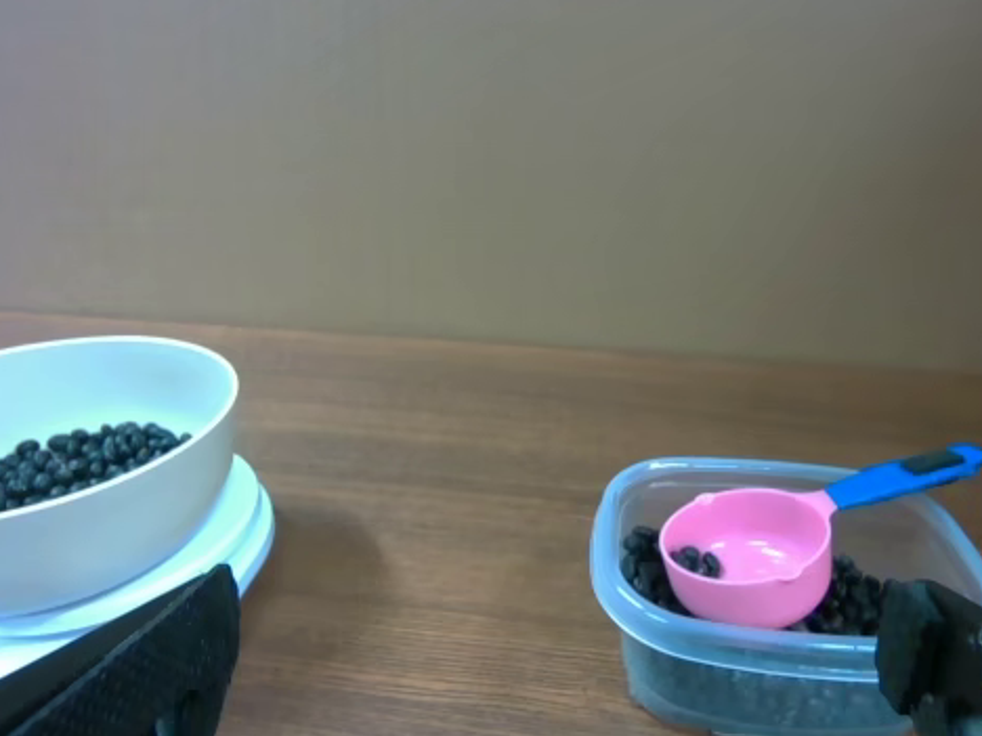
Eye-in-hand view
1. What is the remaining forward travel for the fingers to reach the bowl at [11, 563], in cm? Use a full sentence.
The bowl at [11, 563] lies ahead of the gripper tips, along the gripper axis, by 12.3 centimetres.
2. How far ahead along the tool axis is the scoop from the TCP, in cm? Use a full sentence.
The remaining forward travel before the fingers are even with the scoop is 18.9 centimetres.
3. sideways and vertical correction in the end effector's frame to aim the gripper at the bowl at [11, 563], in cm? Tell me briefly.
Go 20.8 centimetres left and 10.1 centimetres down.
